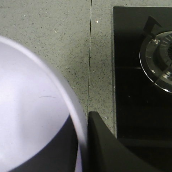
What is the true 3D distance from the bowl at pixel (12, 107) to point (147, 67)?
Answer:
Looks like 33.9 centimetres.
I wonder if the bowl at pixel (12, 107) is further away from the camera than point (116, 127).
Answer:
No.
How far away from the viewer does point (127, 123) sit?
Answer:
Point (127, 123) sits about 36.9 centimetres away.
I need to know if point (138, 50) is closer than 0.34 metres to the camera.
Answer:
No.
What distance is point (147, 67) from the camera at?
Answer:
I'd say 41.1 centimetres.
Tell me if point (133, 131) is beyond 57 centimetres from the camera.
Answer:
No.
